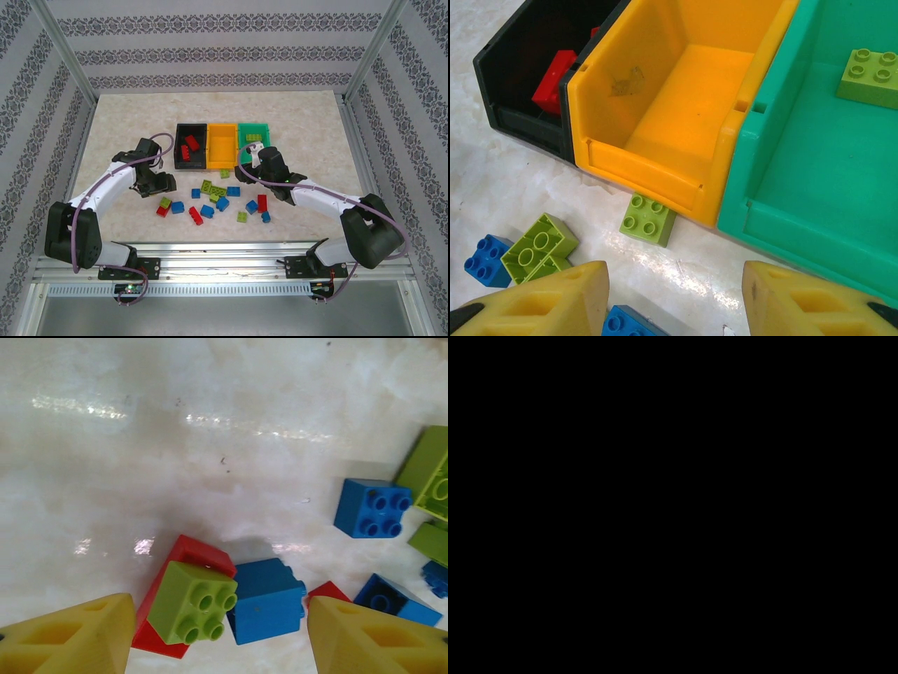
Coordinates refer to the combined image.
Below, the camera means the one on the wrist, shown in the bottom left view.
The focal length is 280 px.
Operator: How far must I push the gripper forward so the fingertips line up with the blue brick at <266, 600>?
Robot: 4.3 cm or so.
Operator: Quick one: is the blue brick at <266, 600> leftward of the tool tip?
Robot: No
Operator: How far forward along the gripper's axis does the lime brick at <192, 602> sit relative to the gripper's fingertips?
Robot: 2.3 cm more.
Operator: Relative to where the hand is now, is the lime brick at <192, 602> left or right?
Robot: I'm going with left.
